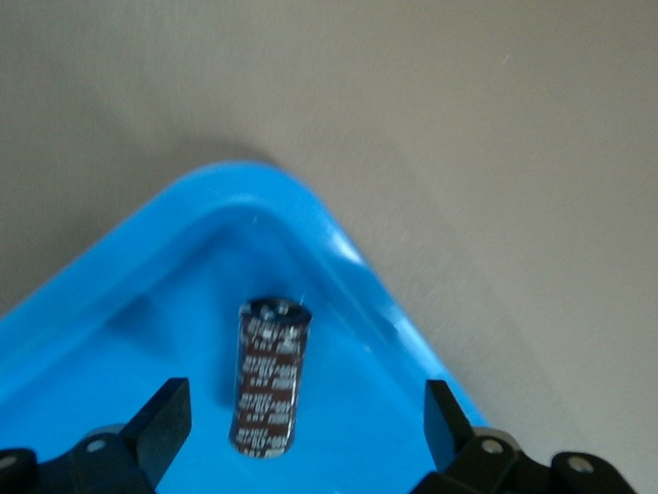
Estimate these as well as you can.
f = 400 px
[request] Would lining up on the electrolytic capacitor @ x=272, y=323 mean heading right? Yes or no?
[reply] No
